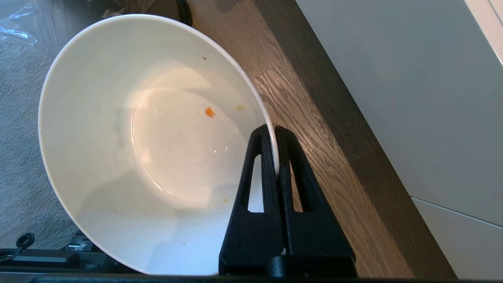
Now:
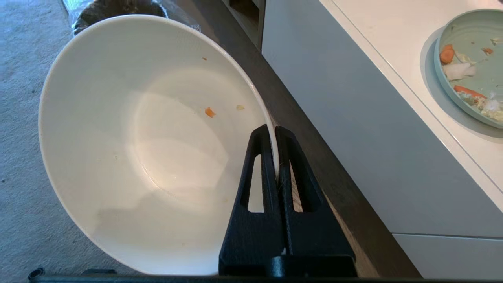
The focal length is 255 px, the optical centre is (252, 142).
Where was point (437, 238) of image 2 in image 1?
[472, 217]
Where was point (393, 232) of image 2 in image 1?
[412, 196]
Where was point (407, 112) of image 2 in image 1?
[490, 71]
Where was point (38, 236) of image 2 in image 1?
[28, 187]
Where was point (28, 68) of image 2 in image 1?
out of view
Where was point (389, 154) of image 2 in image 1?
[436, 119]
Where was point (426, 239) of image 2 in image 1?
[456, 213]
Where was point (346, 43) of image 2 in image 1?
out of view
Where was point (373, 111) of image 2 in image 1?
[428, 62]
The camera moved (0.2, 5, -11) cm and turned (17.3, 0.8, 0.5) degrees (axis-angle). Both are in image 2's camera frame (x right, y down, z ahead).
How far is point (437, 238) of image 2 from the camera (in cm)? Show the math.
In image 1: (472, 217)
Lens distortion: small
Corrected for the turn = (472, 217) rotated by (-17.3, -0.8, -0.5) degrees = (499, 308)
Shift in y = 308 − 238 = 70 px
Pixels from centre = 308 − 142 = 166 px
Depth = (focal length × move down − pixels from centre × move ahead) / shift = (255 × 5 − 166 × (-11)) / 70 = (1275 − (-1826)) / 70 = 3101 / 70 = 44.3 cm
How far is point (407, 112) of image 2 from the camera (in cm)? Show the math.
In image 1: (490, 71)
Lens distortion: small
Corrected for the turn = (490, 71) rotated by (-17.3, -0.8, -0.5) degrees = (475, 148)
Shift in x = 475 − 407 = 68 px
Pixels from centre = 475 − 252 = 223 px
Depth = (focal length × move right − pixels from centre × move ahead) / shift = (255 × 0.2 − 223 × (-11)) / 68 = (51 − (-2453)) / 68 = 2504 / 68 = 36.8 cm
